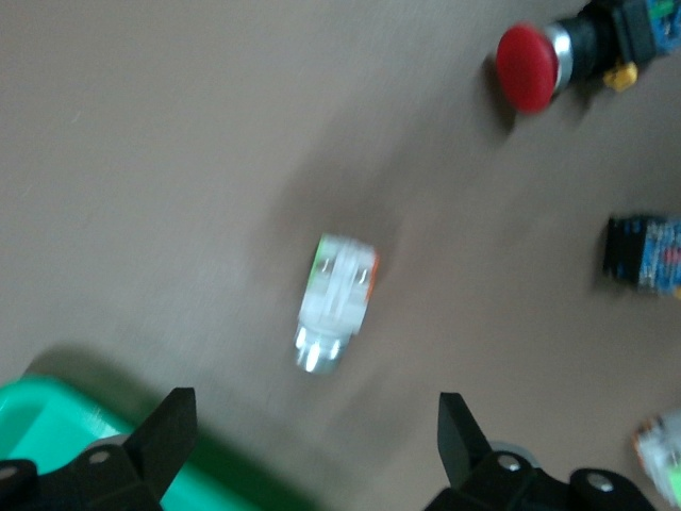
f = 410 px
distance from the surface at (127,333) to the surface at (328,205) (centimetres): 13.6
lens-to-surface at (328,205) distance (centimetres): 21.8
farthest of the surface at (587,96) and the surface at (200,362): surface at (200,362)
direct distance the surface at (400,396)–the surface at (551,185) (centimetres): 14.5
